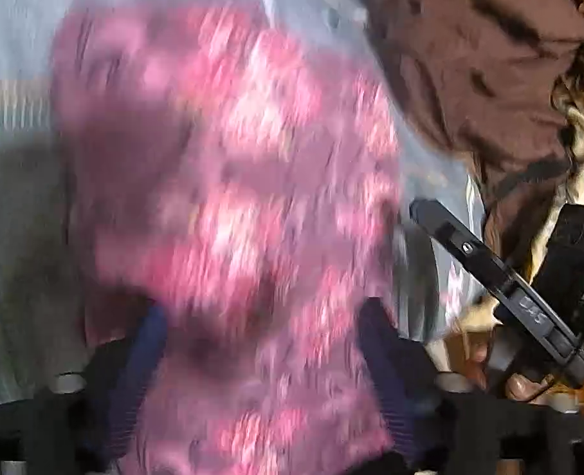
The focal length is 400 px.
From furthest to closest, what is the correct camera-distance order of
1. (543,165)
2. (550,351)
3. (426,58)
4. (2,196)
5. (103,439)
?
(543,165) → (426,58) → (550,351) → (2,196) → (103,439)

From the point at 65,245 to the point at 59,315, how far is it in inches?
1.30

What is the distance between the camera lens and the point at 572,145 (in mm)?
575

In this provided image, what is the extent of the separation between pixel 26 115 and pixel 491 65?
0.559 meters

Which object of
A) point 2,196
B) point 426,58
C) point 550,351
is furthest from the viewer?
point 426,58

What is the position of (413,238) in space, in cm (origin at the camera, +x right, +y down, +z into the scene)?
(12.5, 0.2, 39.8)

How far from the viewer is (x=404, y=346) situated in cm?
10.1

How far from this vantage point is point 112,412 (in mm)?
86

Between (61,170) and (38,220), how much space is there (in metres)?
0.028

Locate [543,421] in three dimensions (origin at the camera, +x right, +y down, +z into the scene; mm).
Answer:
(56, 42, 69)

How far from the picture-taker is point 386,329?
0.110 m

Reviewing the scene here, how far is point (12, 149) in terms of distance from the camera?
0.149 metres

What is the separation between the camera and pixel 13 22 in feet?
0.491

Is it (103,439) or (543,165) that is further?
(543,165)

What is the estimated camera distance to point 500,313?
26.6 centimetres

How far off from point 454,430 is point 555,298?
26.7 cm

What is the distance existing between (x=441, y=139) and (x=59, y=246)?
0.449 m

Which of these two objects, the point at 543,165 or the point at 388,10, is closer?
the point at 388,10

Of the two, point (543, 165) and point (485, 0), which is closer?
point (485, 0)

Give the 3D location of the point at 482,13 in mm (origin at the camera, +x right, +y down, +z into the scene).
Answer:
(280, -311, 455)

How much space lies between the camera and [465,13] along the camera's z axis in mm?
450

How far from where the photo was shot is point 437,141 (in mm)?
473

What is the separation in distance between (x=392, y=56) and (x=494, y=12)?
202 mm
